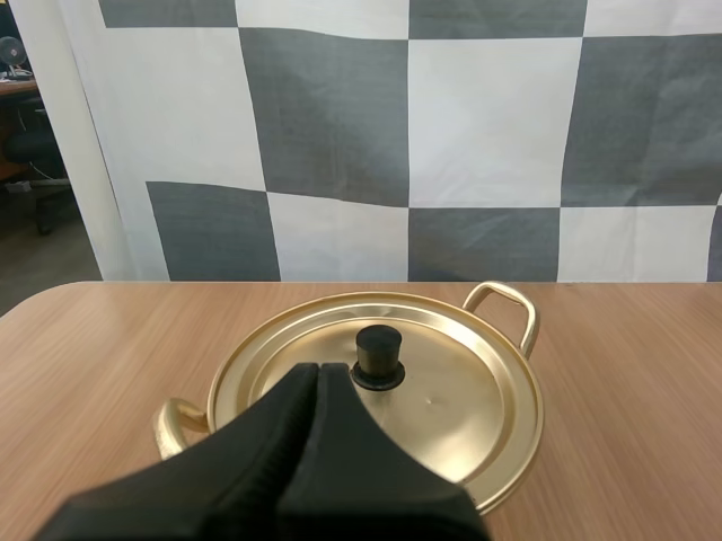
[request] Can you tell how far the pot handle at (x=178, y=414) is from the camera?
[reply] 191mm
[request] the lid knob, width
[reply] 20mm
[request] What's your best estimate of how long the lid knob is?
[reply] 33mm
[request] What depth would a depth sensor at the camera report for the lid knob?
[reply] 221mm
